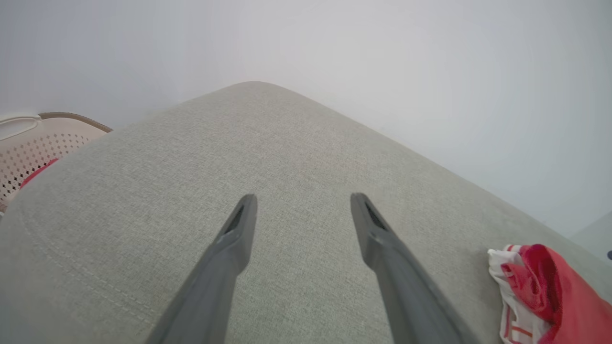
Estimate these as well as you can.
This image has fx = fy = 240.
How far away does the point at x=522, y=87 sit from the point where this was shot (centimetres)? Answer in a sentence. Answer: The camera is separated from the point at x=522, y=87 by 54.0 cm.
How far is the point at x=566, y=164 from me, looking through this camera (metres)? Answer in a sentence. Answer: The point at x=566, y=164 sits 0.589 m from the camera.
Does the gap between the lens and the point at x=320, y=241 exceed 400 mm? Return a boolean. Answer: false
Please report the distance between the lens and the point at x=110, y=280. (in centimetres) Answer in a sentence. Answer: The range from the camera to the point at x=110, y=280 is 16.7 cm.
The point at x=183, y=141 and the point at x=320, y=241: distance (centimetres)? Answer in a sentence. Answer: In the real scene, the point at x=183, y=141 and the point at x=320, y=241 are separated by 20.4 cm, point to point.
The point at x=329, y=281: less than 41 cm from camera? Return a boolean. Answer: true
